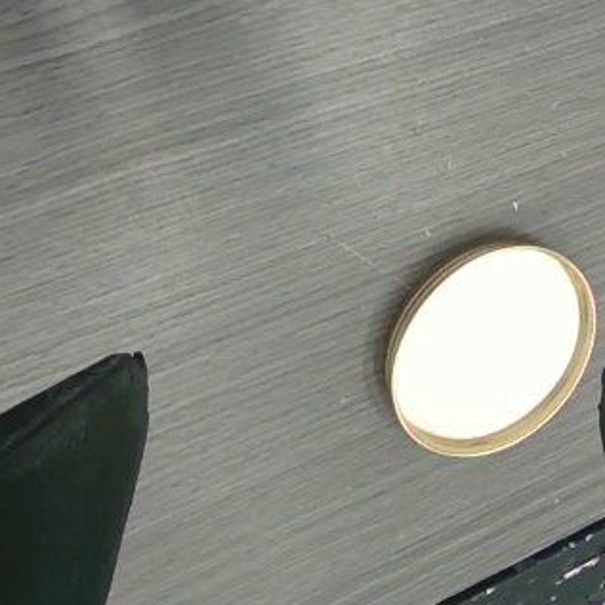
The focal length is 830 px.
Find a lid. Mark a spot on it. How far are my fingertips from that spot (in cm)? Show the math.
Where the fingertips would meet: at (371, 373), depth ≈ 14.9 cm
Lid: at (489, 350), depth ≈ 30.5 cm
Ahead = object depth − fingertip depth = 30.5 − 14.9 = 15.6 cm
Right of the fingertips ≈ 4.1 cm
Down from the fingertips ≈ 1.0 cm
Distance = √(ahead² + right² + down²) = √(15.6² + 4.1² + 1.0²) = 16.2 cm
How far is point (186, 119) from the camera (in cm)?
22.8
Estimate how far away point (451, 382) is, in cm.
30.3
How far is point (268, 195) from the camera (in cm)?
24.8
